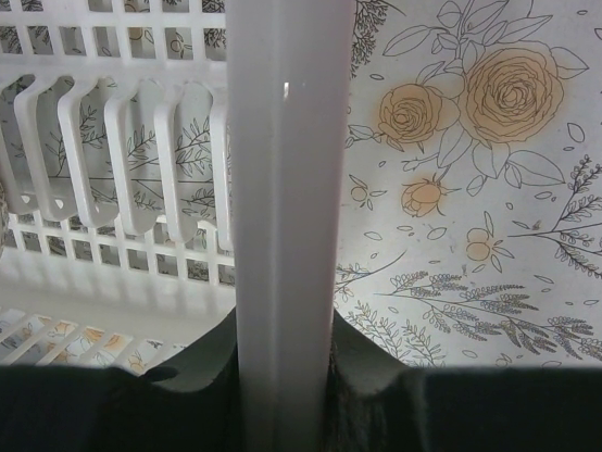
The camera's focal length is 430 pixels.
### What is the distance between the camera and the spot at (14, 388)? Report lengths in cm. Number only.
3.2

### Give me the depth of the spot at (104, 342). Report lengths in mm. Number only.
284

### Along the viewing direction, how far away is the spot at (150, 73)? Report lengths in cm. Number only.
21.4

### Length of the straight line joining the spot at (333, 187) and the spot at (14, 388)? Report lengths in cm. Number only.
4.8

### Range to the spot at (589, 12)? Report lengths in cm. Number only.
16.5

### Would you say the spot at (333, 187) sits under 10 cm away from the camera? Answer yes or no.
Yes

